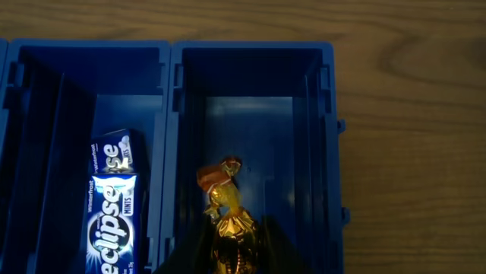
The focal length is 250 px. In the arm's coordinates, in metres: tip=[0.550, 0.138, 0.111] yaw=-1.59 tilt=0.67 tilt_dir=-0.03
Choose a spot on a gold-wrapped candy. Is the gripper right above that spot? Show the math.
Gold-wrapped candy: at (227, 221)
Spot straight below the gripper: (242, 215)
Error right in the image: about -0.006 m
Error up in the image: about 0.000 m
Image right, in the arm's axes = (cos(yaw), sin(yaw)) = (cos(-1.59), sin(-1.59)) = (-0.019, -1.000)
Image up, in the arm's axes = (-sin(yaw), cos(yaw)) = (1.000, -0.019)
Move = error right * image right + error up * image up = -0.006 * (-0.019, -1.000) + 0.000 * (1.000, -0.019) = (0.000, 0.006) m
Goal = tip + move = (0.550, 0.138) + (0.000, 0.006) = (0.550, 0.144) m
Length of the move = sqrt(0.000^2 + 0.006^2) = 0.006 m
Lined up (within 0.02 m)? 0.006 < 0.02, so yes
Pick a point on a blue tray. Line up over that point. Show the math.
Blue tray: at (171, 114)
Spot straight below the gripper: (242, 215)
Error right in the image: about -0.043 m
Error up in the image: about 0.051 m
Image right, in the arm's axes = (cos(yaw), sin(yaw)) = (cos(-1.59), sin(-1.59)) = (-0.019, -1.000)
Image up, in the arm's axes = (-sin(yaw), cos(yaw)) = (1.000, -0.019)
Move = error right * image right + error up * image up = -0.043 * (-0.019, -1.000) + 0.051 * (1.000, -0.019) = (0.052, 0.042) m
Goal = tip + move = (0.550, 0.138) + (0.052, 0.042) = (0.602, 0.180) m
Length of the move = sqrt(0.052^2 + 0.042^2) = 0.067 m
Lined up before moving (within 0.02 m)? 0.067 >= 0.02, so no
